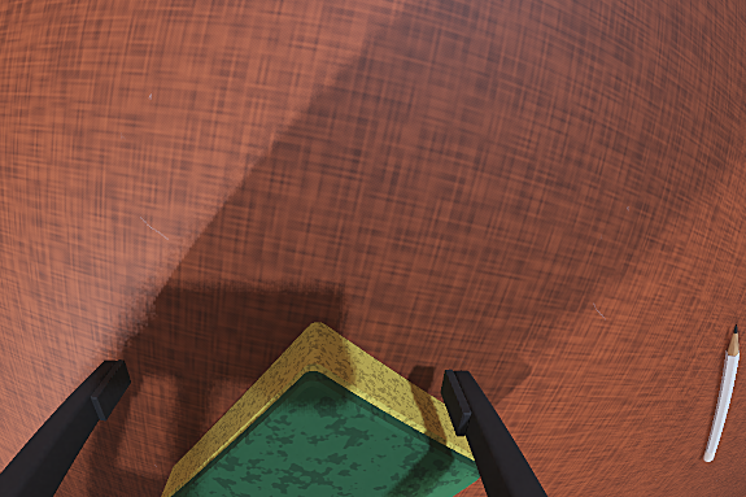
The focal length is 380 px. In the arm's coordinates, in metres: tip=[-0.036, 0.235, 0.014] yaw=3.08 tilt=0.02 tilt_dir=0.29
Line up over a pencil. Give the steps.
Pencil: pixel (723, 396)
Where the gripper would land: (283, 353)
Gap right in the picture ≈ 0.252 m
Gap up in the picture ≈ -0.054 m
Picture right, in the arm's axes = (cos(yaw), sin(yaw)) = (cos(3.08), sin(3.08)) = (-0.998, 0.062)
Picture up, in the arm's axes = (-sin(yaw), cos(yaw)) = (-0.062, -0.998)
Move = gap right * picture right + gap up * picture up = 0.252 * (-0.998, 0.062) + (-0.054) * (-0.062, -0.998) = (-0.248, 0.070) m
Goal = tip + move = (-0.036, 0.235) + (-0.248, 0.070) = (-0.284, 0.305) m
Length of the move = sqrt((-0.248)^2 + 0.070^2) = 0.258 m
Lined up before moving (within 0.02 m)? 0.258 >= 0.02, so no
